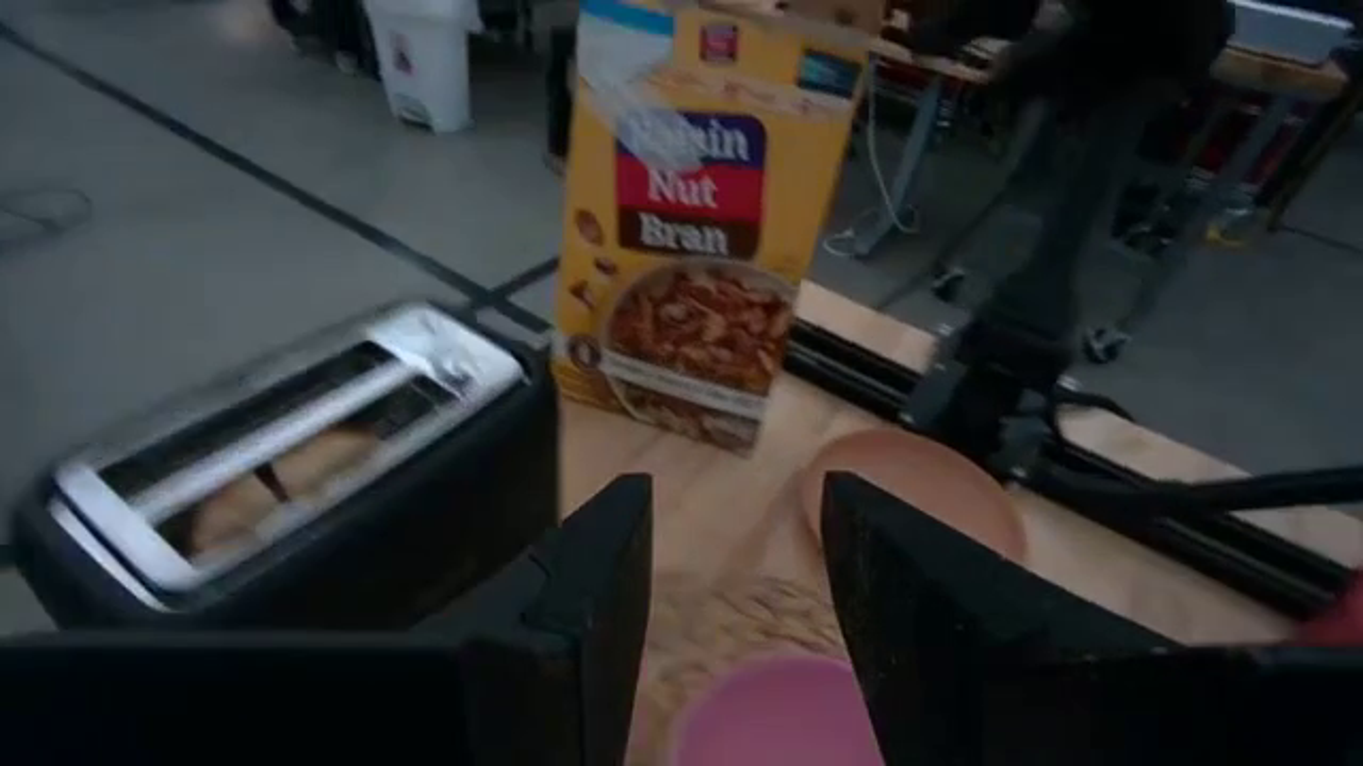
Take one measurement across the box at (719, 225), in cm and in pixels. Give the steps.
Physical size ≈ 18.7 cm
Endpoints: (568, 198), (817, 244)
Size in pixels = √((817 - 568)² + (244 - 198)²) = 253 px
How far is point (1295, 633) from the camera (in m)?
0.537
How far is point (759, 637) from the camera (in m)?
0.456
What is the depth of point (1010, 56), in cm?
37.3
